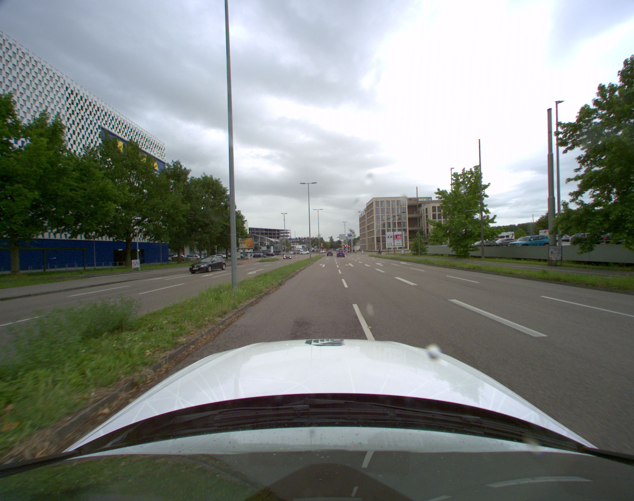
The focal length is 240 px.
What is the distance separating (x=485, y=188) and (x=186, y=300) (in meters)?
29.3

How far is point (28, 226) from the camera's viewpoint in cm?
2078

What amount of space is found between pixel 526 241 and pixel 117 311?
3555 cm

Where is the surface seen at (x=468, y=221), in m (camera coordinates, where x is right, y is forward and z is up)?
(15.30, 24.74, 2.88)

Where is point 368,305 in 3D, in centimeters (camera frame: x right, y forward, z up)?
(131, 657, -155)

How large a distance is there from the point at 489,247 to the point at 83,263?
59322 mm

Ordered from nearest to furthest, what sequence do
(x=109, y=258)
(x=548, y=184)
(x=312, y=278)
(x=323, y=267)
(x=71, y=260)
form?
(x=312, y=278) → (x=548, y=184) → (x=323, y=267) → (x=71, y=260) → (x=109, y=258)

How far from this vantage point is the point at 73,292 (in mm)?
12118

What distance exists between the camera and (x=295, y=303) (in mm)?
6981

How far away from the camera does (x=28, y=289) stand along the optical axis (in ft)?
43.2

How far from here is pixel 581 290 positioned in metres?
8.15

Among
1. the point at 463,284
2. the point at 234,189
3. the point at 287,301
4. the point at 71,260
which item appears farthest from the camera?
the point at 71,260

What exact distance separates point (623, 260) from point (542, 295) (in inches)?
667

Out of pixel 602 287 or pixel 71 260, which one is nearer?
pixel 602 287

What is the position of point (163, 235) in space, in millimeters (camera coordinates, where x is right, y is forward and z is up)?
(-22821, 34295, 1975)

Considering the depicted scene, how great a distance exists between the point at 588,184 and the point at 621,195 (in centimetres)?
218

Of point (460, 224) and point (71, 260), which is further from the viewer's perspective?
point (71, 260)

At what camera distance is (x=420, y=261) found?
24822 millimetres

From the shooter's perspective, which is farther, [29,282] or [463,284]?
[29,282]

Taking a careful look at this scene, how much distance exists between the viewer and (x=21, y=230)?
18.5 meters

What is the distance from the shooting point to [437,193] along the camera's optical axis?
28.2 metres

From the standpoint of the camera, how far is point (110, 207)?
20.7 m

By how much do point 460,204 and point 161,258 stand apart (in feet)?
202
